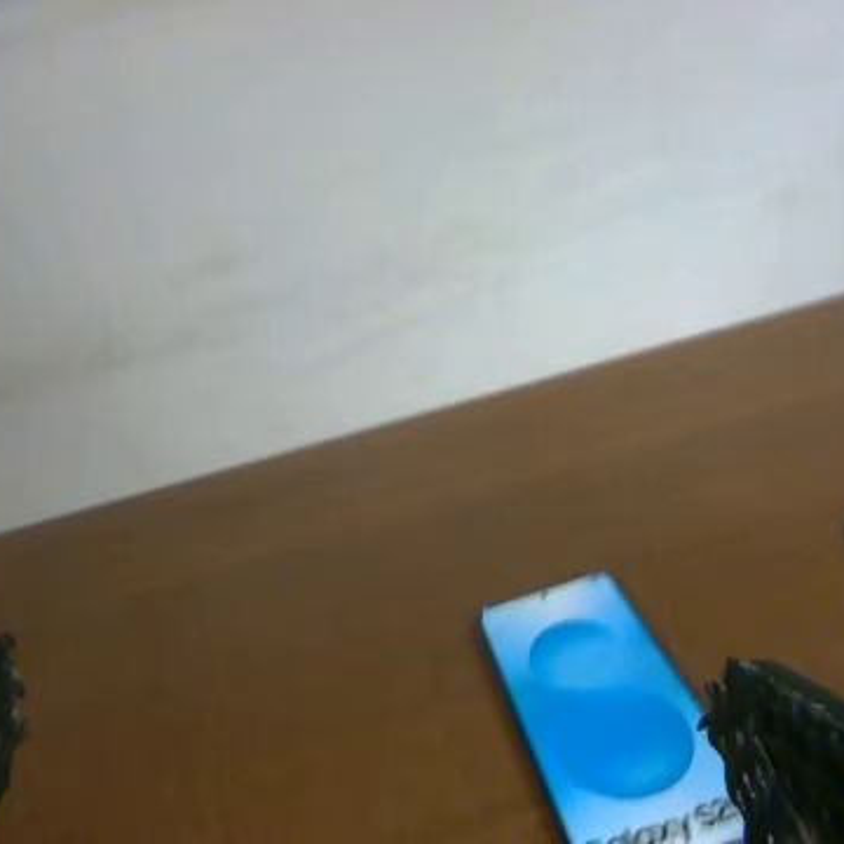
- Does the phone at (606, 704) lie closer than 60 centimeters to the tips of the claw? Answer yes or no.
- Yes
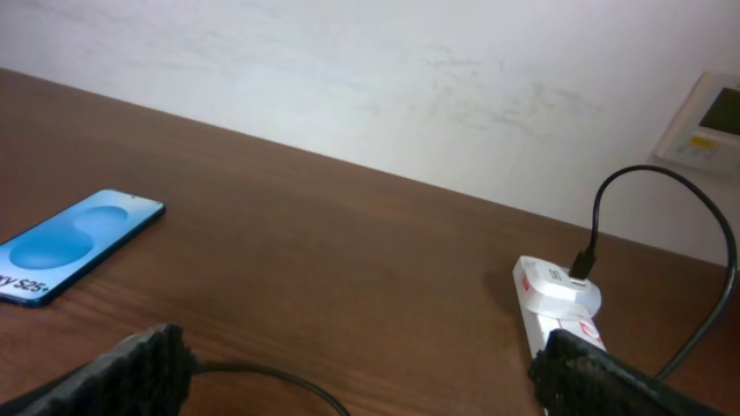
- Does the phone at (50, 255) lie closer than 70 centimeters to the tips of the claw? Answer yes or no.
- Yes
